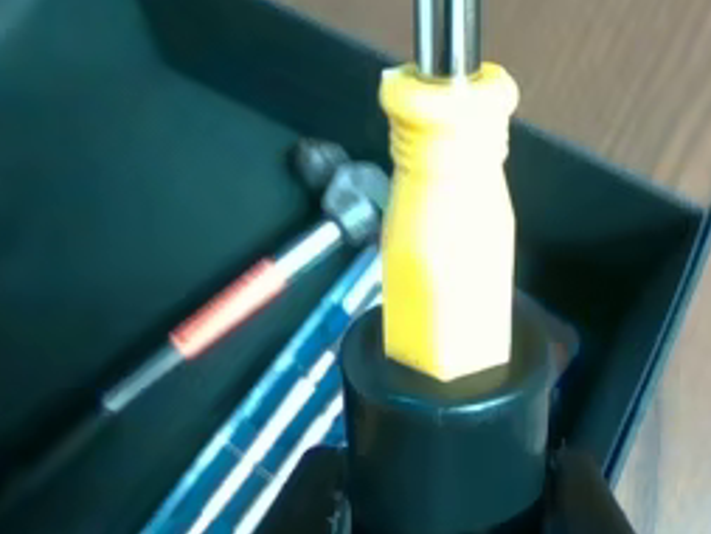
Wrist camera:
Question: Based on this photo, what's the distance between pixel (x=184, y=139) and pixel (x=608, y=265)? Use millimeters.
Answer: 145 millimeters

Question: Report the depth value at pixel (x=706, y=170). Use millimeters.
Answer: 306 millimeters

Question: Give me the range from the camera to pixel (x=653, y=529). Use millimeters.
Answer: 268 millimeters

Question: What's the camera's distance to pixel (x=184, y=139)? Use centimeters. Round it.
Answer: 31 centimeters

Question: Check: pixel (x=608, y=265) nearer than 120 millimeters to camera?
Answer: nope

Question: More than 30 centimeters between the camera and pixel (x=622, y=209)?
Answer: nope

